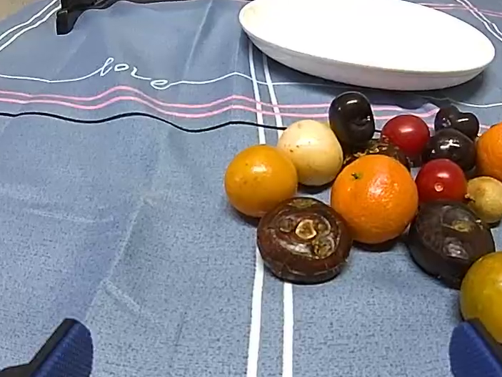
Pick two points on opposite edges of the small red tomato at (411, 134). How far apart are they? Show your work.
True size ≈ 2.8 cm
Opposite edges: (391, 118), (425, 146)
Apparent size = √((425 − 391)² + (146 − 118)²) = 44 px
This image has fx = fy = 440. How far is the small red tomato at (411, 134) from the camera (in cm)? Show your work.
Distance = focal length × true size / apparent size = 440 × 2.8 / 44 = 28.0 cm
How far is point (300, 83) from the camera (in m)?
0.360
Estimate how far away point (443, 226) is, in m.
0.200
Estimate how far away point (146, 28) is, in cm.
45.2
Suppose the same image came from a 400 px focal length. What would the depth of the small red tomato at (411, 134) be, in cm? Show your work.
Distance = focal length × true size / apparent size = 400 × 2.8 / 44 = 25.5 cm
